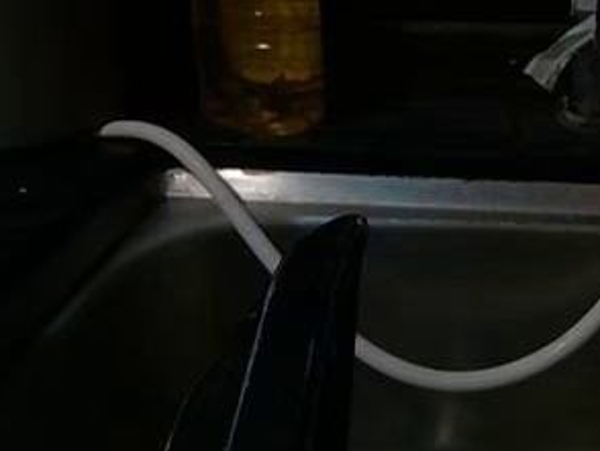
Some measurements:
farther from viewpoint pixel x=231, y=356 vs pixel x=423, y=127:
Pixel x=423, y=127
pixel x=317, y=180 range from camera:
0.48m
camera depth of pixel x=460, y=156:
0.47m
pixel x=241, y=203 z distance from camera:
0.47m
